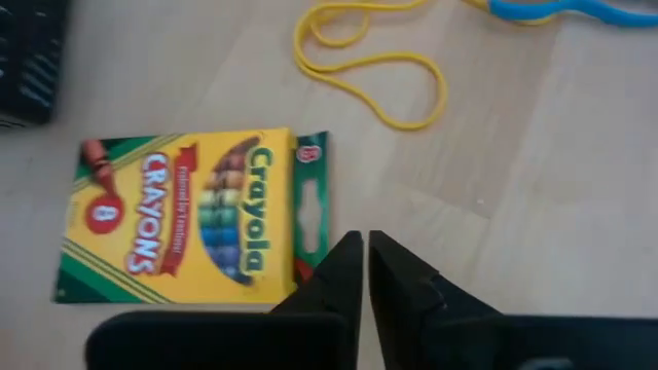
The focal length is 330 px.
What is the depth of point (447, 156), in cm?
14.0
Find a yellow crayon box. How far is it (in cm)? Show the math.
Pixel: (179, 231)
Edges: (174, 135), (174, 301)
Size in pixels = 301 - 135 = 166 px
Actual size: about 6.9 cm
Depth = focal length * actual size / size in pixels = 330 * 6.9 / 166 = 13.7 cm
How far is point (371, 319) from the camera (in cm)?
12.7
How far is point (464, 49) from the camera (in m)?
0.15
